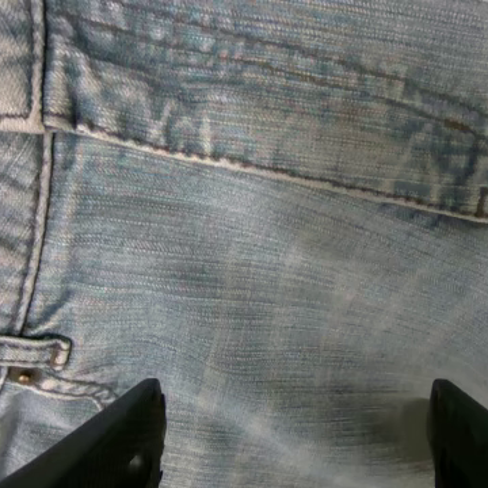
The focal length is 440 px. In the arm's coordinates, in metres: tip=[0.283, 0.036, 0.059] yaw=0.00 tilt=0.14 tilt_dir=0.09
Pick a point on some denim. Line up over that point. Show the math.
Denim: at (292, 205)
Going straight down, the gripper lands at: (263, 217)
Offset right in the picture ≈ 0.013 m
Offset up in the picture ≈ 0.005 m
Picture right, in the arm's axes = (cos(yaw), sin(yaw)) = (cos(0.00), sin(0.00)) = (1.000, 0.000)
Picture up, in the arm's axes = (-sin(yaw), cos(yaw)) = (0.000, 1.000)
Move = offset right × picture right + offset up × picture up = 0.013 × (1.000, 0.000) + 0.005 × (0.000, 1.000) = (0.013, 0.005) m
New position = tip + move = (0.283, 0.036) + (0.013, 0.005) = (0.296, 0.041) m
Distance to move = √(0.013² + 0.005²) = 0.014 m
Lined up already (within 0.02 m)? 0.014 < 0.02, so yes
